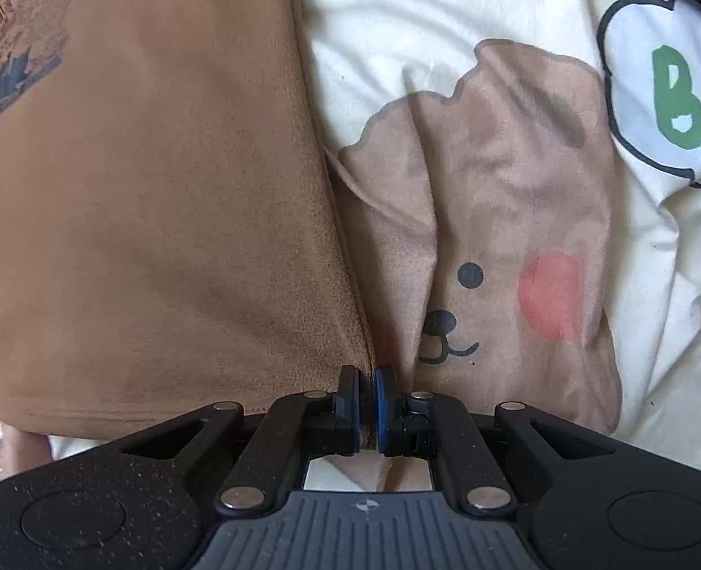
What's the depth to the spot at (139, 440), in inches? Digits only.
2.8
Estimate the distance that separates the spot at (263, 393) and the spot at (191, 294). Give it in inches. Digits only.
2.2
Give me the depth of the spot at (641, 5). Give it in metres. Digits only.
0.123
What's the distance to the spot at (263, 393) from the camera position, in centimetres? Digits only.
16.1
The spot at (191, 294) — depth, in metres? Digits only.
0.176
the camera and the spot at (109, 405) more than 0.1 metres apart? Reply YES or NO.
YES
